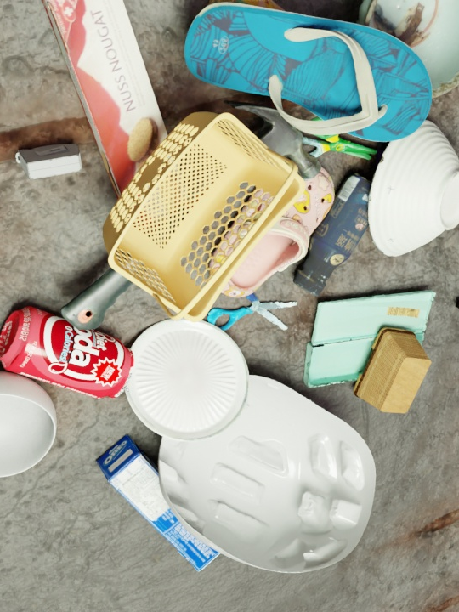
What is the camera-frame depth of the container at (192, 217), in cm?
76.4
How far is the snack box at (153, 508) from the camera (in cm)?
104.7
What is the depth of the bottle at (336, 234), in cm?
99.1
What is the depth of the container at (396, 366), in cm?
108.8
